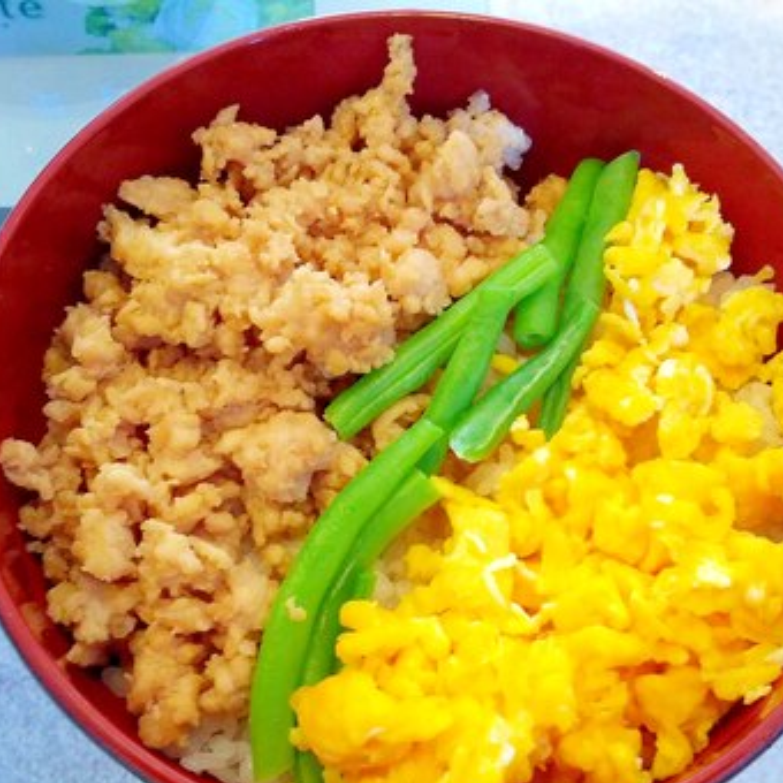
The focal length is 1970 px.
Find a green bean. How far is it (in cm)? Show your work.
Position in the image: (314, 590)
Endpoints: (259, 779), (420, 420)
Size in pixels = √((420 - 259)² + (779 - 420)²) = 393 px
True size ≈ 6.0 cm
Distance = focal length · true size / size in pixels = 1970 · 6.0 / 393 = 30.1 cm
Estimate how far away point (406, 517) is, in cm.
30.6
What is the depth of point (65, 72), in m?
0.378
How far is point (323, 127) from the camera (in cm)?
34.0
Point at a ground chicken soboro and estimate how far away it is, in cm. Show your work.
Position in the image: (242, 376)
Endpoints: (77, 659), (408, 44)
Size in pixels = √((408 - 77)² + (659 - 44)²) = 698 px
True size ≈ 11.0 cm
Distance = focal length · true size / size in pixels = 1970 · 11.0 / 698 = 31.0 cm
